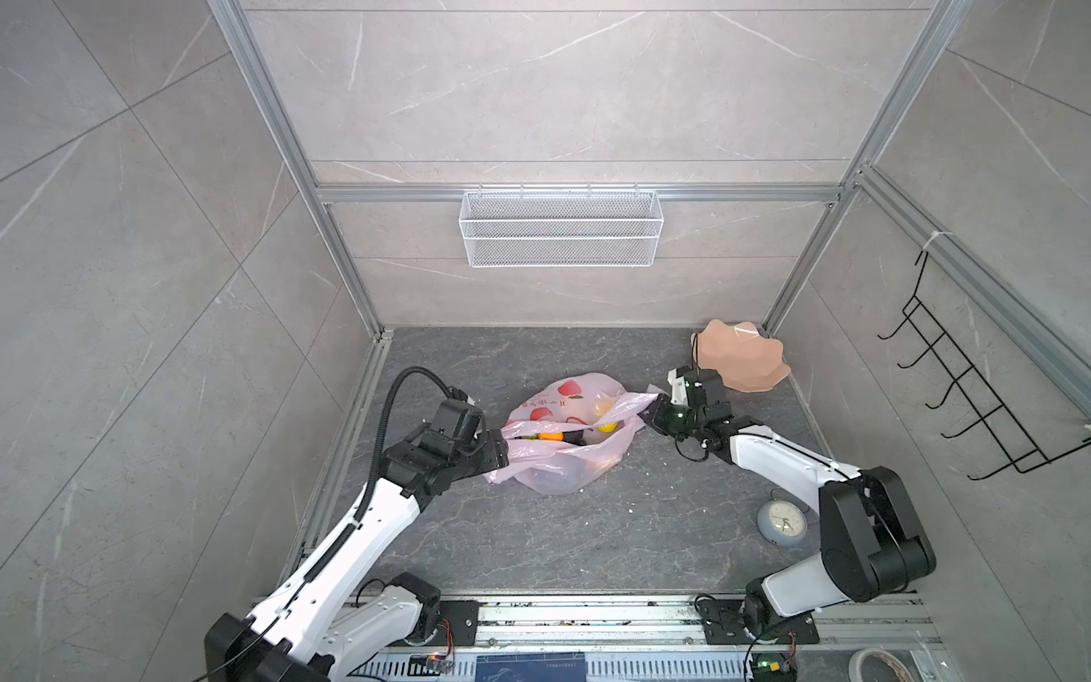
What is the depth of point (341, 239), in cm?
102.3
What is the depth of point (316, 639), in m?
0.411
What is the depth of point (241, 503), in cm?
74.7
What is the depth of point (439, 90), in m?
0.788
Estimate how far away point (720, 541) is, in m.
0.849
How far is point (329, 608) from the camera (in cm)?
42.4
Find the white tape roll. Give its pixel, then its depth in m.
(856, 660), 0.702 m
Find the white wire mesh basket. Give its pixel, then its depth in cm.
(615, 235), 95.1 cm
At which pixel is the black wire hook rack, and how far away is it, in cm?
(990, 408), 64.7 cm
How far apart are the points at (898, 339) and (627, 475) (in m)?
0.613
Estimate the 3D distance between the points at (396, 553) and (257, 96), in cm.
91.1
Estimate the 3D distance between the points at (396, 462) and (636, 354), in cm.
79.2
